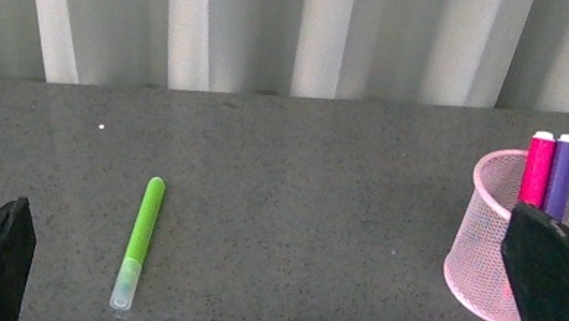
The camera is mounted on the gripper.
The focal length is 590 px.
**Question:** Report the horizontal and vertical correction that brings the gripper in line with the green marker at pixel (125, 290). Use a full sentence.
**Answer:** The sideways and vertical offset from the gripper's axis to the green marker is 7.1 centimetres left and 26.2 centimetres down.

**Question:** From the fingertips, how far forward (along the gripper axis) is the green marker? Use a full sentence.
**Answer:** Counting only the direction the gripper points, the green marker is ahead of the jaw tips by 22.2 centimetres.

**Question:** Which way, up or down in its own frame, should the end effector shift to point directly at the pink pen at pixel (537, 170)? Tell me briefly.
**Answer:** The gripper should go down.

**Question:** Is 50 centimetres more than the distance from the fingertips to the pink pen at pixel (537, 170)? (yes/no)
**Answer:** Yes.

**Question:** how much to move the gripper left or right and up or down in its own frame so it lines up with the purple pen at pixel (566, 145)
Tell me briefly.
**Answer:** You'd move 22.1 centimetres right and 14.2 centimetres down.

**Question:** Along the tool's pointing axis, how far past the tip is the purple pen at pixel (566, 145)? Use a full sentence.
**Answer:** Along the tool axis, the purple pen at pixel (566, 145) sits beyond the tool tip by 23.2 centimetres.

